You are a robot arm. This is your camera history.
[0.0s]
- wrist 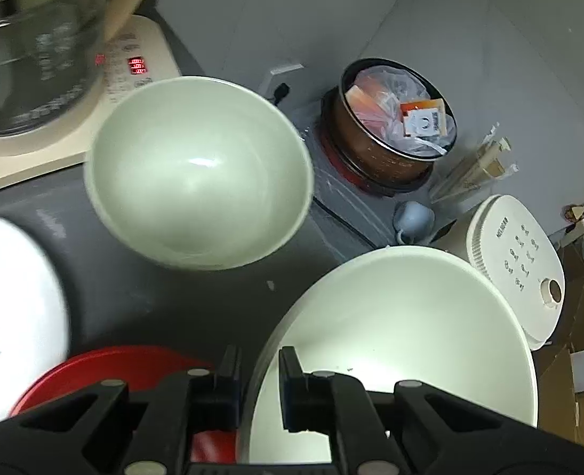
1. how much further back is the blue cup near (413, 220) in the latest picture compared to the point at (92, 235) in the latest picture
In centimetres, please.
38.9cm
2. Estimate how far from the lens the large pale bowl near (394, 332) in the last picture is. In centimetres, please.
20.2cm
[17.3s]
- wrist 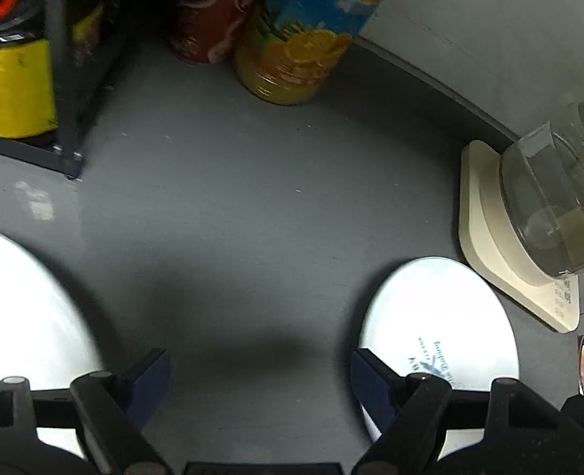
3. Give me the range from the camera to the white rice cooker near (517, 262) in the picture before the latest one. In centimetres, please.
44.5cm
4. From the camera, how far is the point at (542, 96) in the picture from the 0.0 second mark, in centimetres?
58.2cm
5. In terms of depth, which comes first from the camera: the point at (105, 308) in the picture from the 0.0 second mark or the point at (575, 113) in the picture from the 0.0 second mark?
the point at (105, 308) in the picture from the 0.0 second mark
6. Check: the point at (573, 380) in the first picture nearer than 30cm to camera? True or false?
false
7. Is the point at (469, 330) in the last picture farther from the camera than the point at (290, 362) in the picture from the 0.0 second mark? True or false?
true
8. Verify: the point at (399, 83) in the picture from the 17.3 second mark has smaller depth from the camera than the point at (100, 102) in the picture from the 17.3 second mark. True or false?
false
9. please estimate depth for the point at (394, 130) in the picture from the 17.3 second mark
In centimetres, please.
36.7cm
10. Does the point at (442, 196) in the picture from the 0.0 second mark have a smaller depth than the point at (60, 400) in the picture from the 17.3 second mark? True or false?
false
